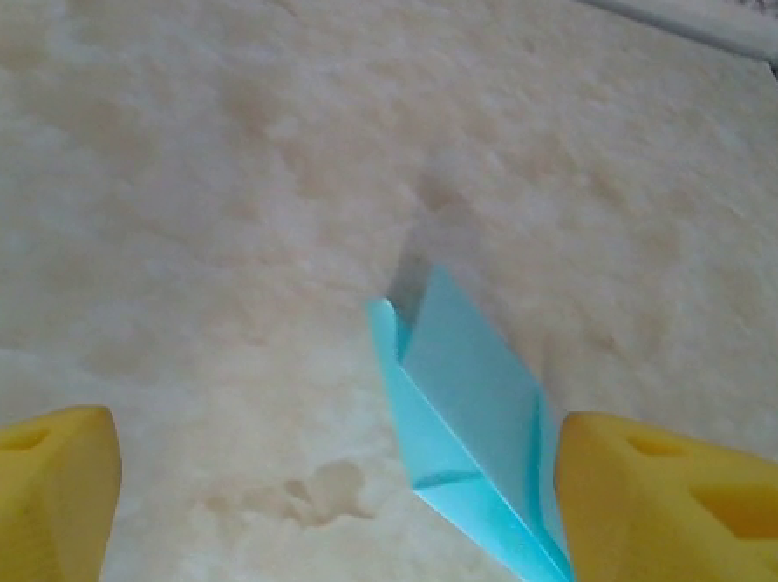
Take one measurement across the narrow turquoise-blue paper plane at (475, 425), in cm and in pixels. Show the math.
Actual size ≈ 15.2 cm
Edges: (438, 267), (509, 569)
Apparent size = √((509 - 438)² + (569 - 267)²) = 310 px
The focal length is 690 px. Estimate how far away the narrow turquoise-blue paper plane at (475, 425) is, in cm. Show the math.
Depth = focal length × actual size / apparent size = 690 × 15.2 / 310 = 33.8 cm
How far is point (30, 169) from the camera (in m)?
0.331
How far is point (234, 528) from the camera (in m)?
0.287
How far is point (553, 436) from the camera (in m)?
0.373
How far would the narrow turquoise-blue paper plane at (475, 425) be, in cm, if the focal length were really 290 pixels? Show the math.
Depth = focal length × actual size / apparent size = 290 × 15.2 / 310 = 14.2 cm
